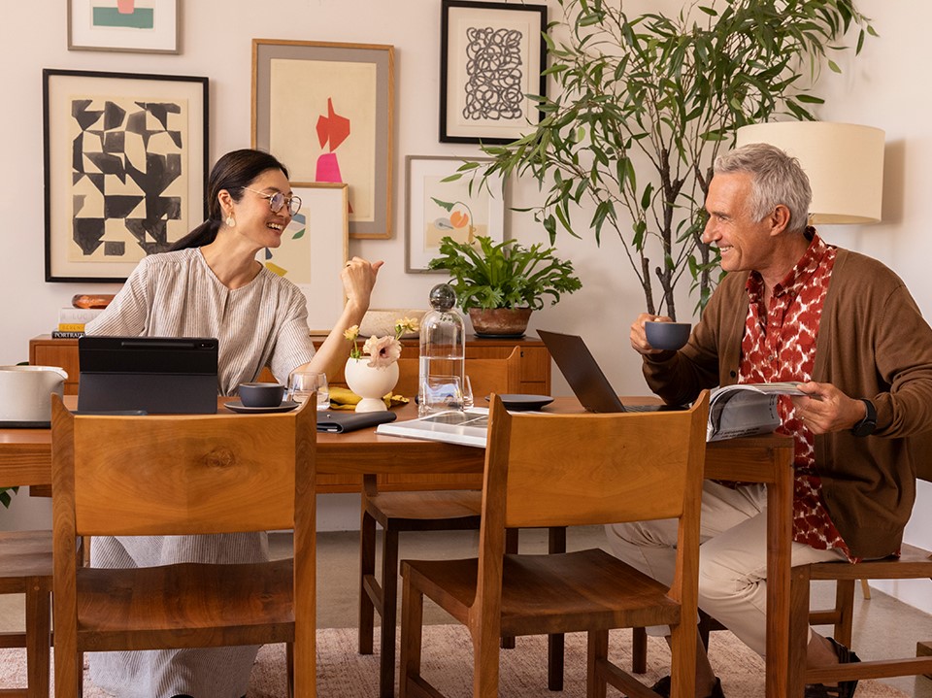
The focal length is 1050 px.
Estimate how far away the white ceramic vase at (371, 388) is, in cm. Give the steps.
Edge pixels: (366, 357), (366, 412)
Physical size ≈ 12.2 cm
Apparent size = 412 - 357 = 55 px
Distance = focal length × physical size / apparent size = 1050 × 12.2 / 55 = 232.9 cm
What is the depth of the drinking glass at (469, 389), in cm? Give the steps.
Edge pixels: (467, 374), (469, 408)
Physical size ≈ 7.7 cm
Apparent size = √((469 - 467)² + (408 - 374)²) = 34 px
Distance = focal length × physical size / apparent size = 1050 × 7.7 / 34 = 237.8 cm
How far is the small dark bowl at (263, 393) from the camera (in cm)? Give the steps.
Edge pixels: (237, 394), (284, 394)
Physical size ≈ 9.1 cm
Apparent size = 284 - 237 = 47 px
Distance = focal length × physical size / apparent size = 1050 × 9.1 / 47 = 203.3 cm
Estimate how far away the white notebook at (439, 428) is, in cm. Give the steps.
Edge pixels: (377, 426), (486, 440)
Physical size ≈ 20.4 cm
Apparent size = √((486 - 377)² + (440 - 426)²) = 110 px
Distance = focal length × physical size / apparent size = 1050 × 20.4 / 110 = 194.7 cm
